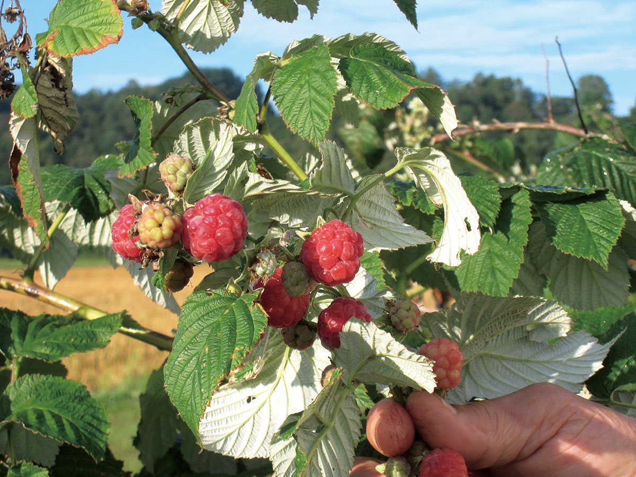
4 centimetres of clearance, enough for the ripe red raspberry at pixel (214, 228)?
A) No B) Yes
B
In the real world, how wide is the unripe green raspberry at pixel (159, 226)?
1.3 centimetres
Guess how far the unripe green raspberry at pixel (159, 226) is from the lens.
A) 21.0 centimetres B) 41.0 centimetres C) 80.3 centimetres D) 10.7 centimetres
A
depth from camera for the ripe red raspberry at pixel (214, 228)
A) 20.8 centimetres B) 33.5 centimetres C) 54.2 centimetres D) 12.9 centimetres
A
